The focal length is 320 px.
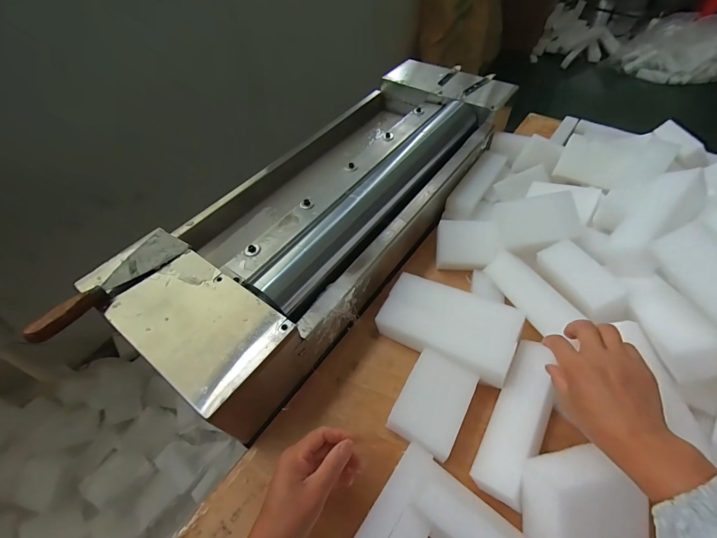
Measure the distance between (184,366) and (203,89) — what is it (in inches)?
46.27

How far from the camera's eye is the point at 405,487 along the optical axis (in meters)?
0.369

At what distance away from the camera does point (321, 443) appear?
341mm

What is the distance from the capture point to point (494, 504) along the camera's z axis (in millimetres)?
371

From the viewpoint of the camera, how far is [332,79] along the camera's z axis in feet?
5.153

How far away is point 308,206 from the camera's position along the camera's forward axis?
537mm

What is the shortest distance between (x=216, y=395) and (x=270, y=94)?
1.409m

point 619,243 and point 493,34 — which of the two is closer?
point 619,243

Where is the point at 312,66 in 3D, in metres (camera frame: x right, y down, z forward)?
(-0.214, -0.930, 1.477)

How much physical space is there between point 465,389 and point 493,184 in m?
0.440

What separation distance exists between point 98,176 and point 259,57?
0.879 metres

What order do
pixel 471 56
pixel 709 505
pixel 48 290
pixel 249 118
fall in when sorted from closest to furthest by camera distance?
1. pixel 709 505
2. pixel 48 290
3. pixel 249 118
4. pixel 471 56

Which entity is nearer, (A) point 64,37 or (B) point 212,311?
(B) point 212,311

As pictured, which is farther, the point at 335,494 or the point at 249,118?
the point at 249,118

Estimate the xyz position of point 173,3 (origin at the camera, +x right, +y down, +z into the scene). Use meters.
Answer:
(-0.555, -0.794, 0.961)

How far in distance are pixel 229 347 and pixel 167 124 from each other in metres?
0.962

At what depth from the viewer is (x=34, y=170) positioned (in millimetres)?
528

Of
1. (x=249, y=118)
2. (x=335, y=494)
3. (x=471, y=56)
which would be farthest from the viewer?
(x=471, y=56)

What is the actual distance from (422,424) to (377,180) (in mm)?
395

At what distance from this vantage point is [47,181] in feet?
1.944

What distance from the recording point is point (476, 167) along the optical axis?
68.4 cm

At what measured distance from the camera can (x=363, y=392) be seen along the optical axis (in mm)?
472

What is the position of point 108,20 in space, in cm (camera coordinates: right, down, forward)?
(-63.3, -62.8, 81.1)
